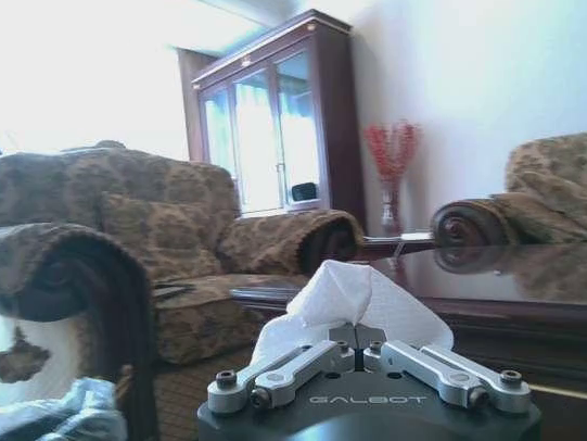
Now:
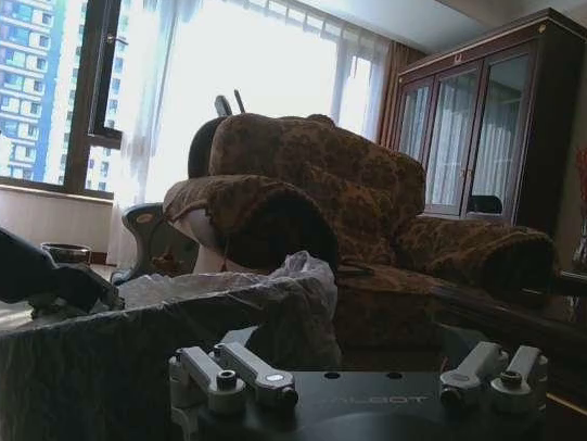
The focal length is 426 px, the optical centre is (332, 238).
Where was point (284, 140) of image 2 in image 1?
[70, 174]
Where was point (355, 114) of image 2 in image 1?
[157, 127]
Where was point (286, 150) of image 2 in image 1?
[76, 184]
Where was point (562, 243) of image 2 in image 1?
[372, 212]
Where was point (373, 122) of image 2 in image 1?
[179, 130]
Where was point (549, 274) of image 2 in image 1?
[356, 245]
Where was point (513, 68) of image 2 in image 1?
[297, 65]
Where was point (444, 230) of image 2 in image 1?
[260, 228]
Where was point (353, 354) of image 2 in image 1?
[192, 371]
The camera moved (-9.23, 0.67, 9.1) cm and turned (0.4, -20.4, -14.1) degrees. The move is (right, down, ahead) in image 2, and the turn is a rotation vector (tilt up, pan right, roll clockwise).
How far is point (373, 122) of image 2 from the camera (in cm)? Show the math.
Match in image 1: (179, 130)
Lens distortion: small
Corrected for the turn = (179, 130) rotated by (-0.4, 20.4, 14.1) degrees = (364, 124)
Disparity in x = 364 − 373 = -9 px, too small to triangulate
Depth ≈ 384.1 cm
